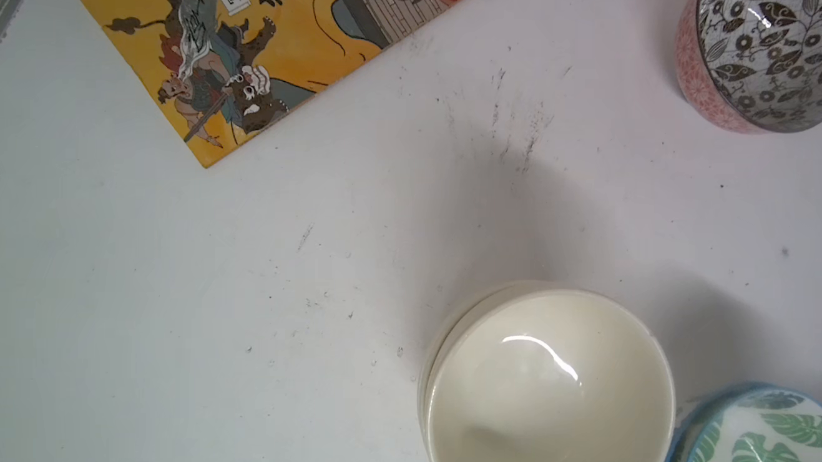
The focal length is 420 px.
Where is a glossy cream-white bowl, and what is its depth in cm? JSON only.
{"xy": [548, 399], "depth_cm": 24.2}
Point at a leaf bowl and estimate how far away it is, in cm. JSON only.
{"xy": [764, 32], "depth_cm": 30.0}
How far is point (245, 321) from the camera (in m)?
0.246
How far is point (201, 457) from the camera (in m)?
0.238
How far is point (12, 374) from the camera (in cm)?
22.3
